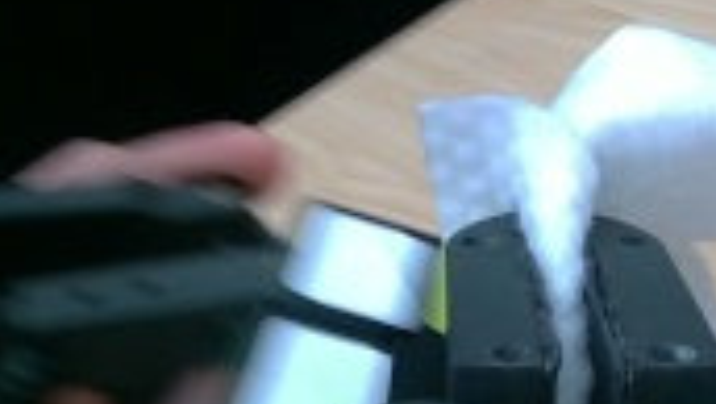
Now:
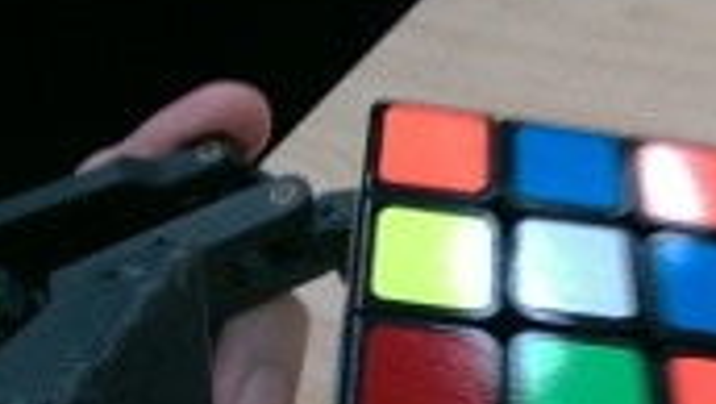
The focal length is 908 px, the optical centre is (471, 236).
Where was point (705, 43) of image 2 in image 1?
hidden
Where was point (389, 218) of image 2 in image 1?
moved
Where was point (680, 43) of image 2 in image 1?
hidden
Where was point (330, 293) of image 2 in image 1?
hidden
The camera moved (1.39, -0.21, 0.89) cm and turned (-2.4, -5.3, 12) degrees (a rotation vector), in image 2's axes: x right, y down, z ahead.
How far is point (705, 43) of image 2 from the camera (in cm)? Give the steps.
Same point in image 1: hidden, so can't triangulate
Depth by eye: about 34.2 cm
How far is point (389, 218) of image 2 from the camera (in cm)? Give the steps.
Same point in image 1: it moved, so can't triangulate
Depth by eye: about 12.6 cm
